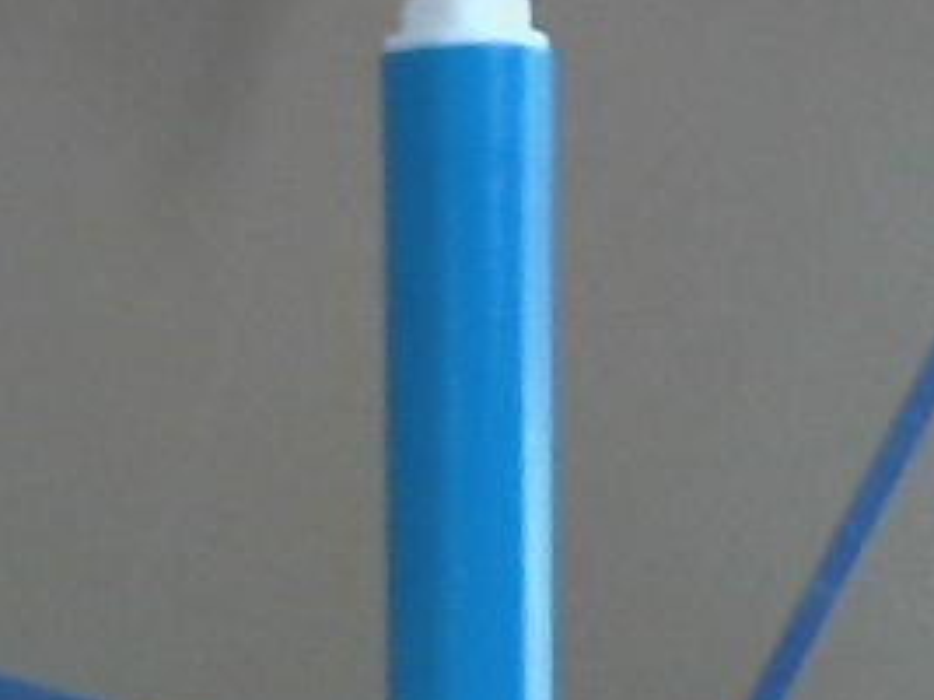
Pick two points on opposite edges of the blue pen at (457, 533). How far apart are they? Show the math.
True size: about 1.4 cm
Endpoints: (390, 533), (550, 533)
Size in the image = 550 - 390 = 160 px
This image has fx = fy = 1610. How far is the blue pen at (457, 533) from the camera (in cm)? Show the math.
Distance = focal length * true size / size in the image = 1610 * 1.4 / 160 = 14.1 cm
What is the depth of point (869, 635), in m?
0.38
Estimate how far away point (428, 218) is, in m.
0.14
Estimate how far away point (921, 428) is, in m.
0.37
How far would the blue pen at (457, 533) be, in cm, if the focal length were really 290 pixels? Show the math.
Distance = focal length * true size / size in the image = 290 * 1.4 / 160 = 2.5 cm
